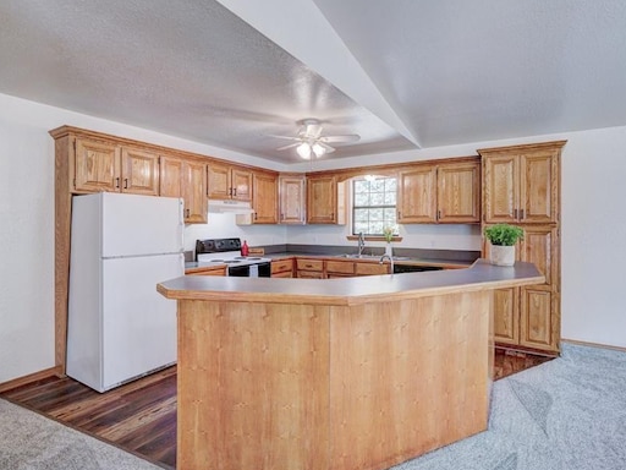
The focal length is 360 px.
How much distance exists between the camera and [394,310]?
78.8 inches

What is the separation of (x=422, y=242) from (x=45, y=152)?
4465 mm

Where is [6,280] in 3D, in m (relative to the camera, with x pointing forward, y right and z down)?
(3.03, -2.55, 0.38)

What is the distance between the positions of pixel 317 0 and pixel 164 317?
2866mm

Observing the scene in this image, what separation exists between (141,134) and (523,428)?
439cm

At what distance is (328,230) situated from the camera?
5958 mm

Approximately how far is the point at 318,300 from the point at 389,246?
385 cm

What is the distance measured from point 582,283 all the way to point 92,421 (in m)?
4.97

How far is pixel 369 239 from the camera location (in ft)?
18.3

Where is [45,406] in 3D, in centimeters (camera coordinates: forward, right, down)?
(273, -200, 128)

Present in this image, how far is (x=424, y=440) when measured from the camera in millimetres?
2177

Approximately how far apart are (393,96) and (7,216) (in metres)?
3.41

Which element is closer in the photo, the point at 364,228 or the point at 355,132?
the point at 355,132

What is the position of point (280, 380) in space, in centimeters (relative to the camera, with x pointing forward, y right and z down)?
(186, -17, 74)

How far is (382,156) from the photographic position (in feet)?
17.6

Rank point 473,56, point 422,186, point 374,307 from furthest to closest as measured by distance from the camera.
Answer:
point 422,186 > point 473,56 > point 374,307

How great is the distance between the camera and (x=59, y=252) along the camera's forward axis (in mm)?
3285

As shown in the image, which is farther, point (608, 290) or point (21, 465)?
point (608, 290)

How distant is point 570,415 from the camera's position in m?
2.62

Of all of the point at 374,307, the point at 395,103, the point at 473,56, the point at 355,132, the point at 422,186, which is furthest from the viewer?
the point at 422,186

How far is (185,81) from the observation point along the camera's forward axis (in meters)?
2.68

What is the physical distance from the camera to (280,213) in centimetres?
569

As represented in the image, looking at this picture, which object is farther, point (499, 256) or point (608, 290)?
point (608, 290)
